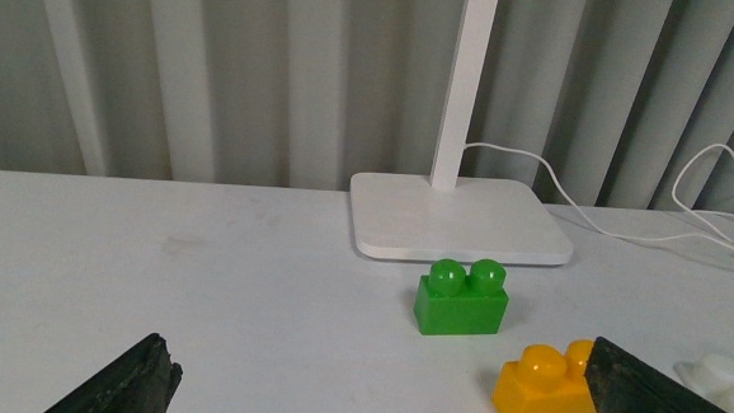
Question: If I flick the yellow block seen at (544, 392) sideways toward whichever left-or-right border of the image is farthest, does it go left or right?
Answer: Left.

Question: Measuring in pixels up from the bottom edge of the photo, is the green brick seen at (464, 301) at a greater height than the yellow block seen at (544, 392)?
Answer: Yes.

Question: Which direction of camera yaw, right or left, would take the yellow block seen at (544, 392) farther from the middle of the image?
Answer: Left.

